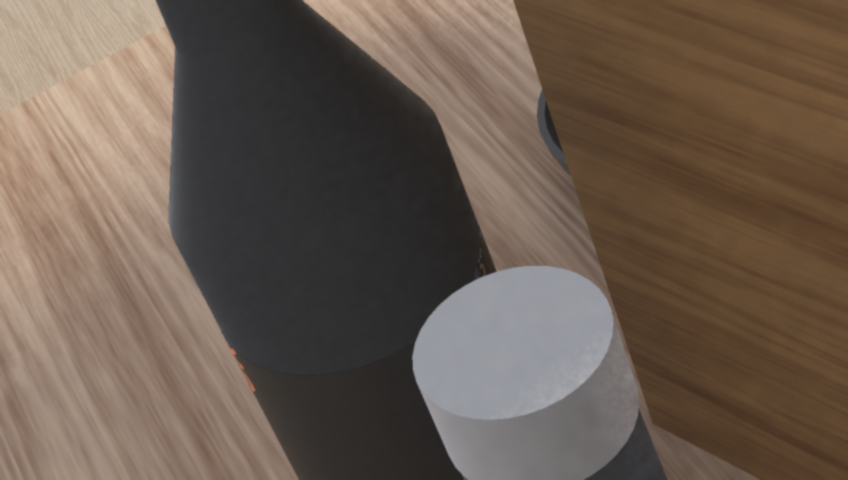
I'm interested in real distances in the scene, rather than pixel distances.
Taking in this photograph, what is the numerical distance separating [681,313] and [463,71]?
10.44 inches

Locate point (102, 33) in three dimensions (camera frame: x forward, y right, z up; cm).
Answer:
(251.3, -40.8, 26.2)

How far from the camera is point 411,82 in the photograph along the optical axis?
84.8 cm

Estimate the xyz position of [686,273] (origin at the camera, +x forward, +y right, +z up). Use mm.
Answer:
(584, 77, -10)

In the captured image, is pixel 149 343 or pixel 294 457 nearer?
pixel 294 457

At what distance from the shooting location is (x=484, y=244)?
538mm

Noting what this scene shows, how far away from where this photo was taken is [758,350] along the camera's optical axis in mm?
584

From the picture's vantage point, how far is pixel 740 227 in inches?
21.45

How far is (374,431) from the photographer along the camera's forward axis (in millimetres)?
528

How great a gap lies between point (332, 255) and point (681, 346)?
0.17m

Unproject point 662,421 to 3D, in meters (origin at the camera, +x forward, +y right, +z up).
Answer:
(0.663, 0.080, -0.061)

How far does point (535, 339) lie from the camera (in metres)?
0.28

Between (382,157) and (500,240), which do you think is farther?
(500,240)

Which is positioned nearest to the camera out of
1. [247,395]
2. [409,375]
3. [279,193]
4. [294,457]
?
[279,193]

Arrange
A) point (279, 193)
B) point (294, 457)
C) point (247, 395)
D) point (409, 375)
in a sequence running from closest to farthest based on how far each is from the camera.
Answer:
1. point (279, 193)
2. point (409, 375)
3. point (294, 457)
4. point (247, 395)

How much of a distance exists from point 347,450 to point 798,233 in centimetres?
13.4

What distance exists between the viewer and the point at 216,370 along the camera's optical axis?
0.75m

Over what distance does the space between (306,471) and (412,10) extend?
1.220ft

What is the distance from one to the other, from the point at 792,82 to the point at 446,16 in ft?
1.33

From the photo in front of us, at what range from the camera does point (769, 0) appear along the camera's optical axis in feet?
1.53

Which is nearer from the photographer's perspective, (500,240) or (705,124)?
(705,124)

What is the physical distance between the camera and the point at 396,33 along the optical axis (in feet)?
2.88

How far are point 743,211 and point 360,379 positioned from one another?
0.12 m
